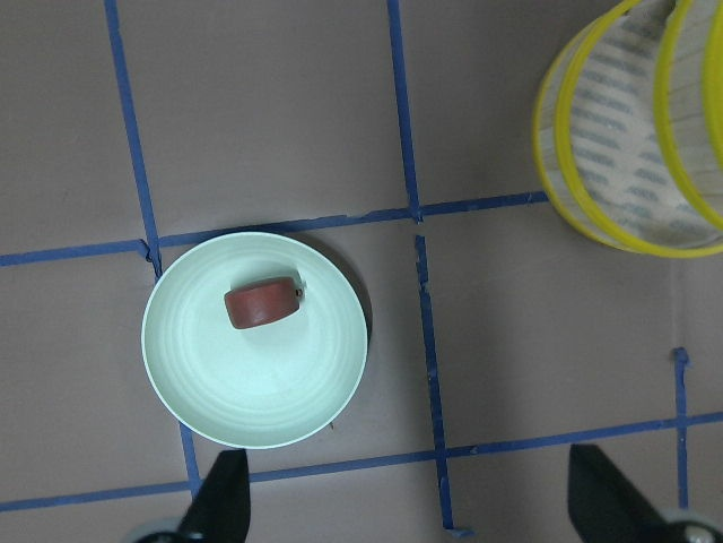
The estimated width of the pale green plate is 20.1 cm.
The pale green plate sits 49.9 cm from the camera.
